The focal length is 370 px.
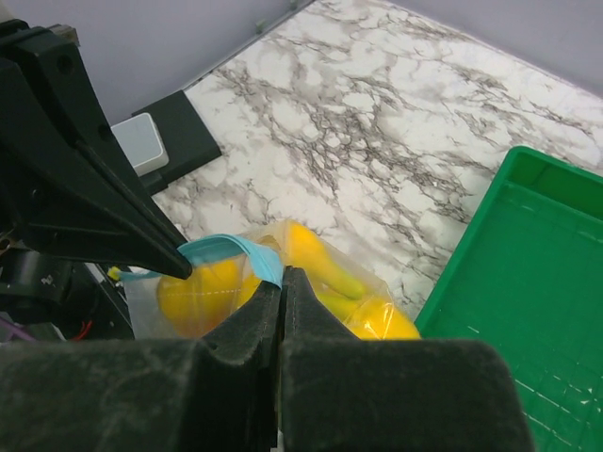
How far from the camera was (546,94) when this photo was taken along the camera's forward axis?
602mm

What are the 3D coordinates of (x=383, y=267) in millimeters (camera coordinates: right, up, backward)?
(105, -52, -490)

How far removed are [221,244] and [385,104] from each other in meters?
0.519

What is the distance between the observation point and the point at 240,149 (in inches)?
23.95

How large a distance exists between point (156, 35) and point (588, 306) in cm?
77.5

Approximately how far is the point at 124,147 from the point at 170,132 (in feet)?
0.246

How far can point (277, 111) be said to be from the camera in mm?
639

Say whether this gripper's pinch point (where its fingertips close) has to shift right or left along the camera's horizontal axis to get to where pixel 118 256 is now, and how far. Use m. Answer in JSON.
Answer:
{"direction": "left", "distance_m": 0.094}

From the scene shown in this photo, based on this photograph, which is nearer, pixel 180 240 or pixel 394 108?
pixel 180 240

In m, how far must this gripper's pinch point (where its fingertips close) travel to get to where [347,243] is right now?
0.368

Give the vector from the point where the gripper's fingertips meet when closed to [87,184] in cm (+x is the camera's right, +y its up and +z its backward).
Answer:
(-9.2, 4.0, -1.6)

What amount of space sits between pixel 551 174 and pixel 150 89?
687 millimetres

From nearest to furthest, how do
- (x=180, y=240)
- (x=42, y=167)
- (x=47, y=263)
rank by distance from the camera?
(x=42, y=167) → (x=180, y=240) → (x=47, y=263)

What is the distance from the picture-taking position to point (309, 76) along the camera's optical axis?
2.206 feet

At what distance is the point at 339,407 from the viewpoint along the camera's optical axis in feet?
0.096

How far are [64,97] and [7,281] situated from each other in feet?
1.009

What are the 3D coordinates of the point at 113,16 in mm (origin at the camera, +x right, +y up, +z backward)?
(-305, 339, -582)

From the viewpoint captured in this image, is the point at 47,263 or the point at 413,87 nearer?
the point at 47,263

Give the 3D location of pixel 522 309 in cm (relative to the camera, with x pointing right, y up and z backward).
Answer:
(26.5, -9.8, -44.5)

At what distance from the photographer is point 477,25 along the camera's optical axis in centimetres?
67.1

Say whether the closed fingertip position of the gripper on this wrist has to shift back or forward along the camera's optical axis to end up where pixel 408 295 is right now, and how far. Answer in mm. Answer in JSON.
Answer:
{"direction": "forward", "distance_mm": 321}

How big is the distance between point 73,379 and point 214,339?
4.9 cm

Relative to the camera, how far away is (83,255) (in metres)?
0.195

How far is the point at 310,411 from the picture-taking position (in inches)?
1.14

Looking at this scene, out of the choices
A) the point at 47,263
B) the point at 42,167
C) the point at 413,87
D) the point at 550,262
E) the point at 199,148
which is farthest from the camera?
the point at 413,87

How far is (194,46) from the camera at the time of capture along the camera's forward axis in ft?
2.345
